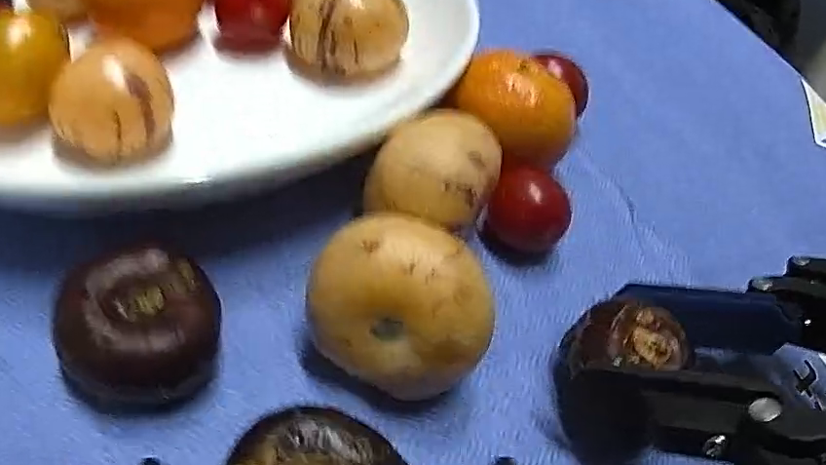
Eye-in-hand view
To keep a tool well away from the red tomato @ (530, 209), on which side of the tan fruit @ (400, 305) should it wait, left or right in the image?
Left
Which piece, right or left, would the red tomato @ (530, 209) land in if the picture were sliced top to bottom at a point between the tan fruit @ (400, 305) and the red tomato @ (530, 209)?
Right
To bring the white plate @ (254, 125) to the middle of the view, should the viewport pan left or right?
Left
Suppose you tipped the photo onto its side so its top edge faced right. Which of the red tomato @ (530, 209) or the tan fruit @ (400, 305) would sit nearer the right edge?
The red tomato
